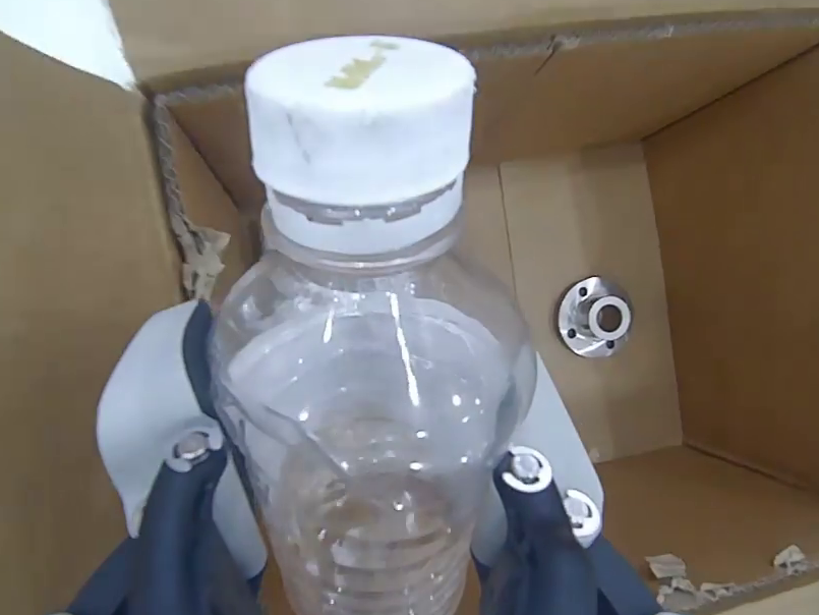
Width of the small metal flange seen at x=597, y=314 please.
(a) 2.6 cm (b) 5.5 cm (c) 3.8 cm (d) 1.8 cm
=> (b)
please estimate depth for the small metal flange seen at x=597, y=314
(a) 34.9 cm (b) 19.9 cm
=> (a)
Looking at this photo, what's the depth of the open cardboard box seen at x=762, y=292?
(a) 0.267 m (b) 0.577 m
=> (a)
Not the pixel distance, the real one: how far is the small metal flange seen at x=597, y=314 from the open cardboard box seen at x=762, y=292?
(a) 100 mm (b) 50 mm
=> (a)
